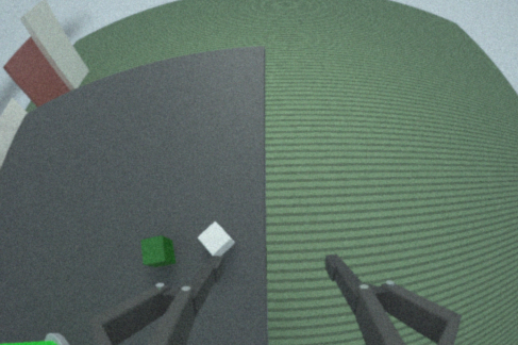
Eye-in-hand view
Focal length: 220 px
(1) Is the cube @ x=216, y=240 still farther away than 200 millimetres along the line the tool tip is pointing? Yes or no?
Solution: no
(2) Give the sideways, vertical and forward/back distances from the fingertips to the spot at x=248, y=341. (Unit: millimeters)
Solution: left by 34 millimetres, down by 151 millimetres, forward by 79 millimetres
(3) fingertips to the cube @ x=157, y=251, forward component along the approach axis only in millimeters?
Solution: 100 millimetres
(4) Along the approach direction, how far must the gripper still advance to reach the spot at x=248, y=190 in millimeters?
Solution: 176 millimetres
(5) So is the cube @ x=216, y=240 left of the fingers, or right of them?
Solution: left
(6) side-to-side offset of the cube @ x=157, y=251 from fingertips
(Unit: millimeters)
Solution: left by 153 millimetres
